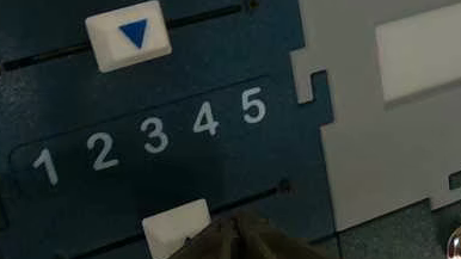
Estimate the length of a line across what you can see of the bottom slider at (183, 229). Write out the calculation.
True size ~ 1.9 cm
Opposite edges: (147, 242), (210, 220)
Apparent size = sqrt((210 - 147)**2 + (242 - 220)**2) = 67 px
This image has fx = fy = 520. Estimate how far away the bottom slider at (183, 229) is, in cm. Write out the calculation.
Distance = focal length * true size / apparent size = 520 * 1.9 / 67 = 14.7 cm
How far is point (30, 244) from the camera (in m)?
0.140
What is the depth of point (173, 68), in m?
0.141
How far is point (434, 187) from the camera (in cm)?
17.8
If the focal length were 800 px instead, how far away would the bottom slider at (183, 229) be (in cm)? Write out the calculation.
Distance = focal length * true size / apparent size = 800 * 1.9 / 67 = 22.7 cm
